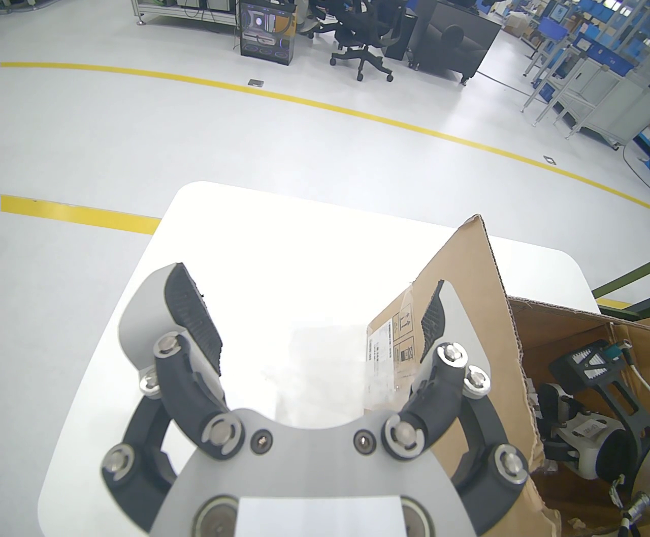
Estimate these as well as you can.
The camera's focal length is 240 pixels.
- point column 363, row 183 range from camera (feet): 5
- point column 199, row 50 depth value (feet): 7
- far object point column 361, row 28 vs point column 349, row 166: point column 361, row 28
